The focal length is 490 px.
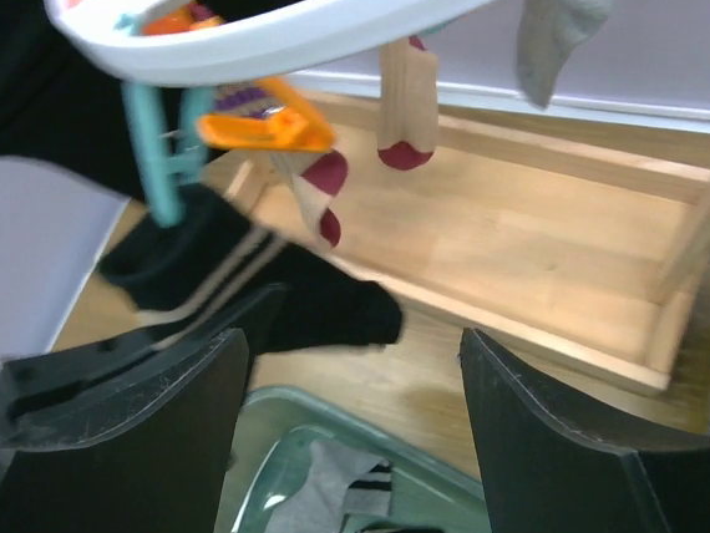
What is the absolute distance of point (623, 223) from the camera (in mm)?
543

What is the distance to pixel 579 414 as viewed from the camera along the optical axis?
7.9 centimetres

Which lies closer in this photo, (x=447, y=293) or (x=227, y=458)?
(x=227, y=458)

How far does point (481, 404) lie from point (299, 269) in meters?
0.15

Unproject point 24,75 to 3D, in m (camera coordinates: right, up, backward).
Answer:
(-0.241, 0.139, -0.363)

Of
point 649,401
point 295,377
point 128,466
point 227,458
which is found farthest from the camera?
point 295,377

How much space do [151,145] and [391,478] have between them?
1.477ft

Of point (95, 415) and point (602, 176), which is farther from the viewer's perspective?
point (602, 176)

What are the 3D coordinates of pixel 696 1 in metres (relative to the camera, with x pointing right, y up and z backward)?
(0.335, 0.260, -0.467)

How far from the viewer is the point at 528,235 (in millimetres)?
575

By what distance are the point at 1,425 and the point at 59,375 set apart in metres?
0.03

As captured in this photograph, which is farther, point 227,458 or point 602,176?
point 602,176

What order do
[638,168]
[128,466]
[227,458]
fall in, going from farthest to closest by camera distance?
[638,168] > [227,458] > [128,466]

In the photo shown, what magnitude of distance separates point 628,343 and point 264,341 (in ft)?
1.34

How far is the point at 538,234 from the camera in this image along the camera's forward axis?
57.2 centimetres

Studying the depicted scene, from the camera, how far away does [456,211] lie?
619 millimetres

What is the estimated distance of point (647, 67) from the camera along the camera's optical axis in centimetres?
55.4

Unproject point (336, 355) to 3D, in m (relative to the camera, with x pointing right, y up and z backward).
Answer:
(-0.022, -0.111, -0.608)

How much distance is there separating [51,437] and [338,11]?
0.383ft

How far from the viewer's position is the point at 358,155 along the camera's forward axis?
703 mm

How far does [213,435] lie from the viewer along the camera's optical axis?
0.384ft

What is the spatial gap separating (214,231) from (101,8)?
0.10 meters

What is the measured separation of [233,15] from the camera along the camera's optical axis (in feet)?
1.53
